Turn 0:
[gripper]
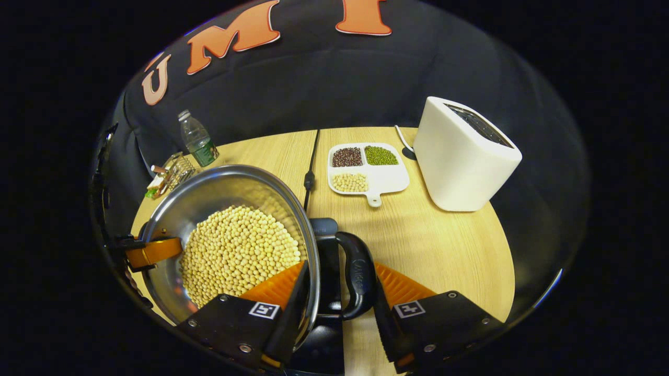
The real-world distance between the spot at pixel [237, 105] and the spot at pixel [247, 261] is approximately 0.555 meters.
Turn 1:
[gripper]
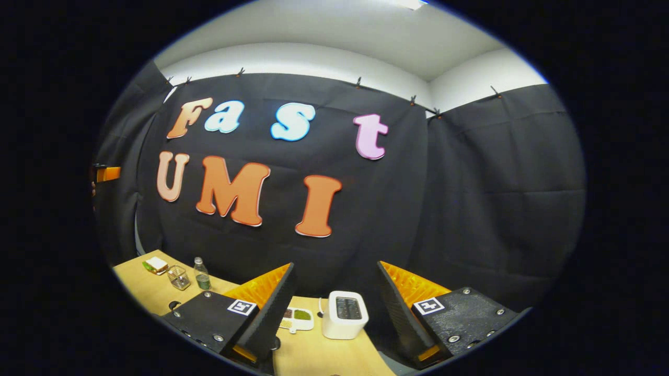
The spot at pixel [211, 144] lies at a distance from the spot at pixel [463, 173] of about 1.279 meters.
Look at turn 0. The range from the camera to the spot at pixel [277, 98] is 0.428 meters.
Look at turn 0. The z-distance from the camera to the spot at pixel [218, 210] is 0.209 meters.
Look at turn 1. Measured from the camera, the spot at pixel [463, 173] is 0.719 meters away.
